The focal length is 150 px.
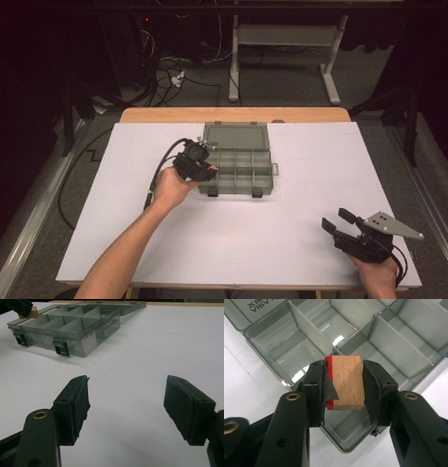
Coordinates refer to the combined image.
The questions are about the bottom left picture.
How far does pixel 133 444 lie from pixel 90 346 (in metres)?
0.174

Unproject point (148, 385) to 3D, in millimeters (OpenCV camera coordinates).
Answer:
(45, 3, 187)

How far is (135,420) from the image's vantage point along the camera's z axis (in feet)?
0.504

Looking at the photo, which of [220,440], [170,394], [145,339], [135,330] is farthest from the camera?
[135,330]

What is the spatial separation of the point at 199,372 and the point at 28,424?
197 millimetres

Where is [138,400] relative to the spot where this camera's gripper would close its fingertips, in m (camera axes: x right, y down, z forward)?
(0.020, 0.013, 0.060)

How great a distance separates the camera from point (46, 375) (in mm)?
229

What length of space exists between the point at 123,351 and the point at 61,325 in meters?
0.146

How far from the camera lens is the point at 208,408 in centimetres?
6.9

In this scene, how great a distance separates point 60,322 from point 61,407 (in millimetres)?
277

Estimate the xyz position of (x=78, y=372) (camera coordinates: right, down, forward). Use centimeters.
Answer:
(-4.9, -1.6, 22.6)

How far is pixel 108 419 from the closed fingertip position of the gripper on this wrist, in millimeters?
58

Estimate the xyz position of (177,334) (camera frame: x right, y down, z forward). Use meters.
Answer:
(0.119, -0.088, 0.273)

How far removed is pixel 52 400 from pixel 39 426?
134 millimetres

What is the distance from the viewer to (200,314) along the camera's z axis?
32.5 centimetres

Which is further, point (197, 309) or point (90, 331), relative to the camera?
point (197, 309)

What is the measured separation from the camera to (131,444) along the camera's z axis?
0.447ft

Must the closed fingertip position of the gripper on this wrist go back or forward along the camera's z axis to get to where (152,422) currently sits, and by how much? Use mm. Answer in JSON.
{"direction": "forward", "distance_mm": 37}

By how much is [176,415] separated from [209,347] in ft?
0.646

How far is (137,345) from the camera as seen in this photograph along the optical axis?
261 mm

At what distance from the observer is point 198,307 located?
359mm

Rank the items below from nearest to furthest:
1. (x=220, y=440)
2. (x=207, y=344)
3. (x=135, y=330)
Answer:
(x=220, y=440) < (x=207, y=344) < (x=135, y=330)

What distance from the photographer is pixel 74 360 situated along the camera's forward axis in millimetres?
251

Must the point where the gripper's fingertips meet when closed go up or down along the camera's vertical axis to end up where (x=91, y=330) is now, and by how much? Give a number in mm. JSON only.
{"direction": "up", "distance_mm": 90}

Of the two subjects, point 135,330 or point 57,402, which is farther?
point 135,330

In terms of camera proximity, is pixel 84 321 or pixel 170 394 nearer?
pixel 170 394

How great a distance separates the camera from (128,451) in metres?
0.131
